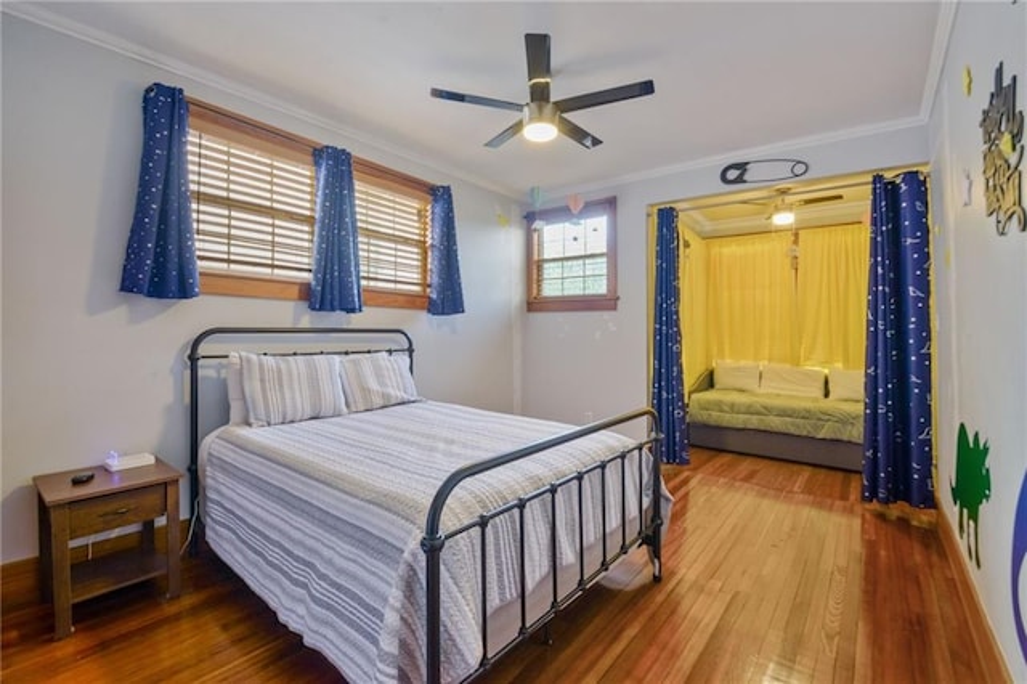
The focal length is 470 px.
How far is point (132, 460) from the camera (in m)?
2.207
